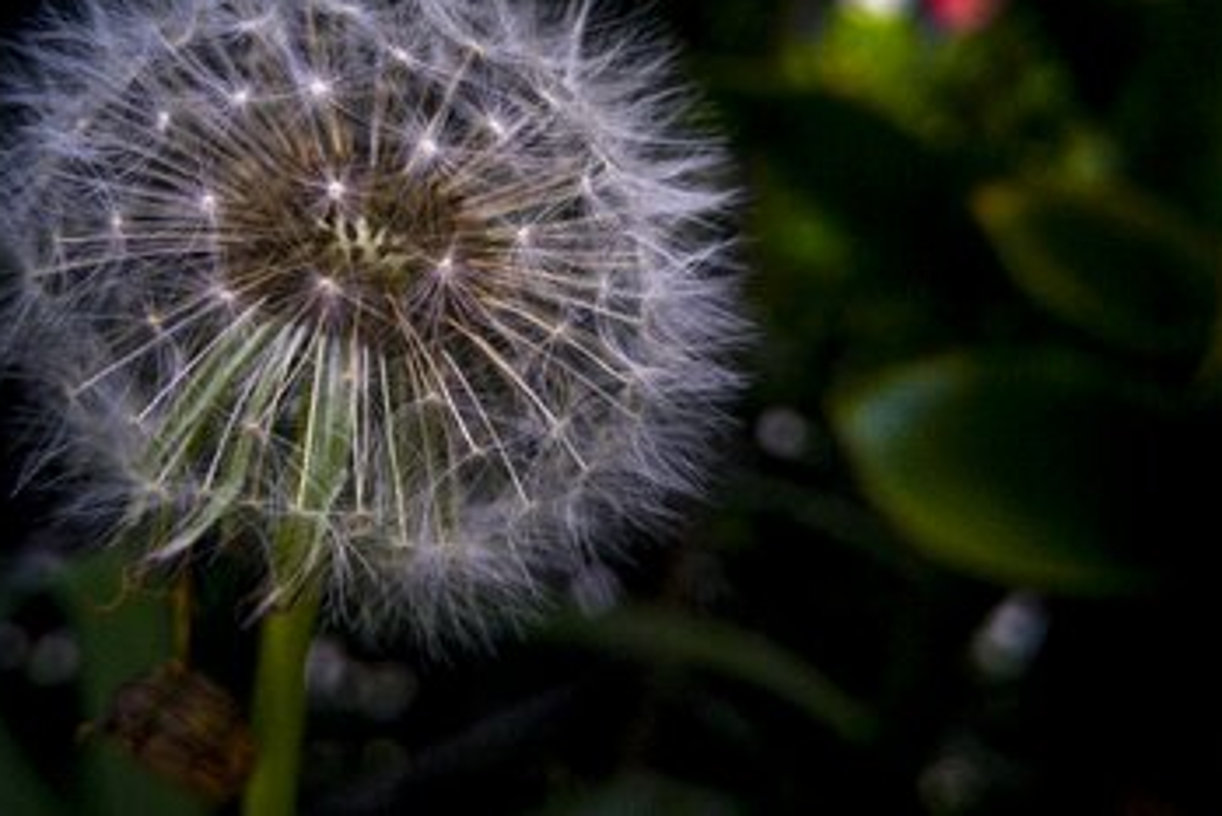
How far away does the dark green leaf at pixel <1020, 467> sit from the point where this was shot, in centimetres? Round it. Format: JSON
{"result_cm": 26}
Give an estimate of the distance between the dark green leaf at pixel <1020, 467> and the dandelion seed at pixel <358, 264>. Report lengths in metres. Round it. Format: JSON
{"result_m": 0.10}
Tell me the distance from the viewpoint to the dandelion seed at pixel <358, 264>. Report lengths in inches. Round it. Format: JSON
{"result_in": 7}
